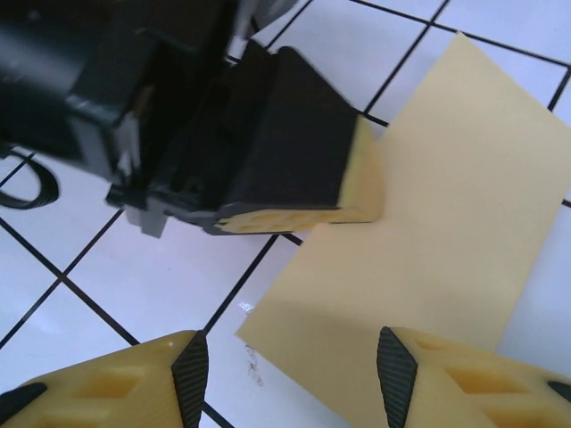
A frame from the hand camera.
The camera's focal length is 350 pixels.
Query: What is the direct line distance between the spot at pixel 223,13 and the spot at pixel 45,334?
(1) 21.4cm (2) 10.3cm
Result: 1
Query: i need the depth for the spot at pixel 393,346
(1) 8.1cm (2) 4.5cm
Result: 1
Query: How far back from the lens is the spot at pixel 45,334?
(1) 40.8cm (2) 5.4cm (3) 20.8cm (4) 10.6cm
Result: 3
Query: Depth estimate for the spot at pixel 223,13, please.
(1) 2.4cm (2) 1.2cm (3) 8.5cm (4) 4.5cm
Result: 3
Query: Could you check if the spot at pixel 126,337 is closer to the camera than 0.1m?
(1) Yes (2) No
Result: 2
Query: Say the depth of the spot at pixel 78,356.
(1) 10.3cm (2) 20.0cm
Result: 2
